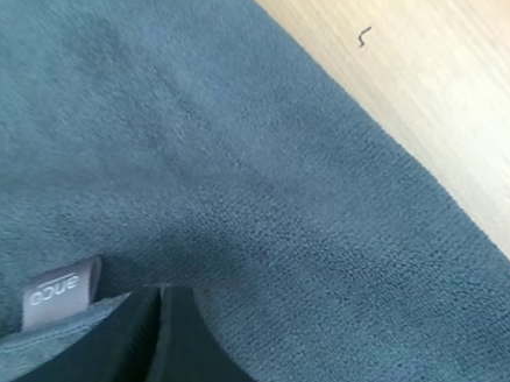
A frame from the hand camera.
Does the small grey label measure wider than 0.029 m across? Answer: No.
